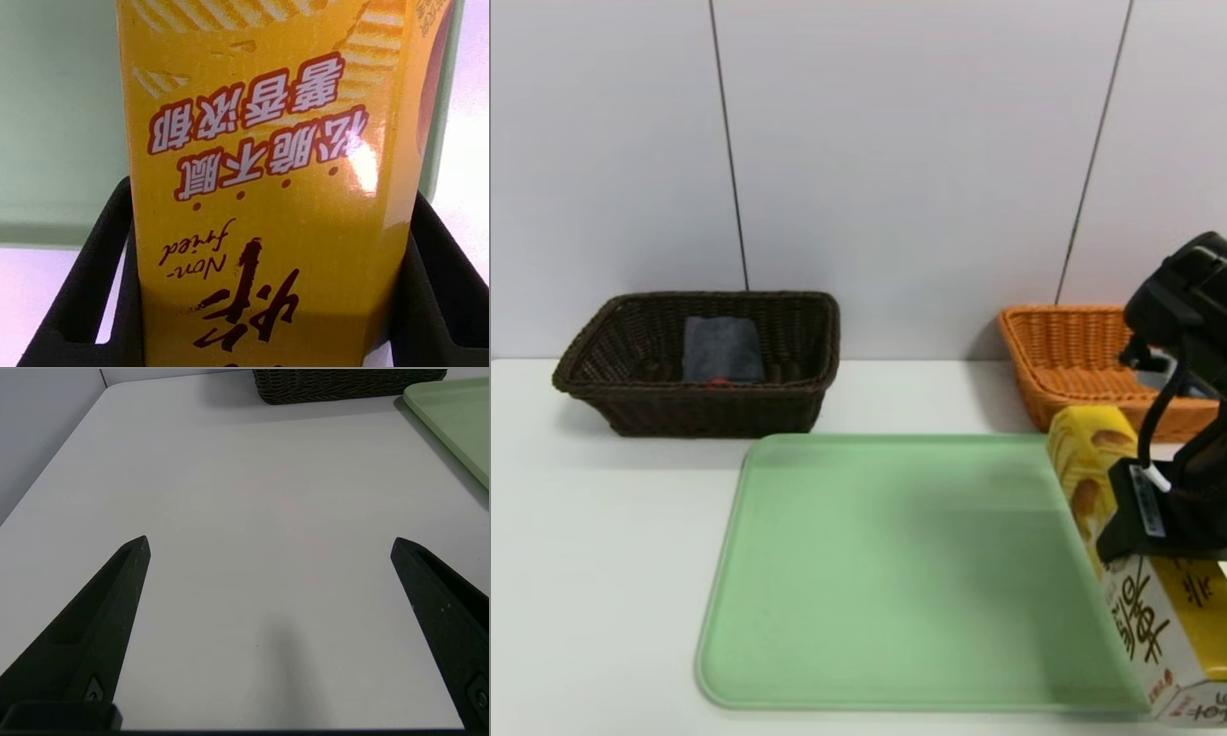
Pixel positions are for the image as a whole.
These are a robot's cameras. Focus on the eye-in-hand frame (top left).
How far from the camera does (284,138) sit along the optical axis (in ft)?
0.276

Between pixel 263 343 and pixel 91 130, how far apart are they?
0.155m

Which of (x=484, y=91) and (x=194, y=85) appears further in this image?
(x=484, y=91)

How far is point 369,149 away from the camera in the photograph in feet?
0.276

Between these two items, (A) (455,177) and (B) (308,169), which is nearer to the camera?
(B) (308,169)

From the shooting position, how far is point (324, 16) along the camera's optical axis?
78 mm

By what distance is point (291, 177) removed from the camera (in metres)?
0.086

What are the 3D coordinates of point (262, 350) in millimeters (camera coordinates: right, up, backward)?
(3, -32, -98)

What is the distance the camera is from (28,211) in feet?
0.781

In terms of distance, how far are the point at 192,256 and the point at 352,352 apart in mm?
36

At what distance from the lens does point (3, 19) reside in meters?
0.211

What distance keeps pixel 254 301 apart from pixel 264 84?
0.039 meters

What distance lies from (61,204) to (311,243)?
0.576 feet

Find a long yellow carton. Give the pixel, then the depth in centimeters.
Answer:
[274, 155], 8.5 centimeters

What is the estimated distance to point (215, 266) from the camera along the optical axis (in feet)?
0.303

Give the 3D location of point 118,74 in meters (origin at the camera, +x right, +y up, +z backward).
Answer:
(-0.053, 0.046, -0.215)

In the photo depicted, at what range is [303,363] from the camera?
98 millimetres
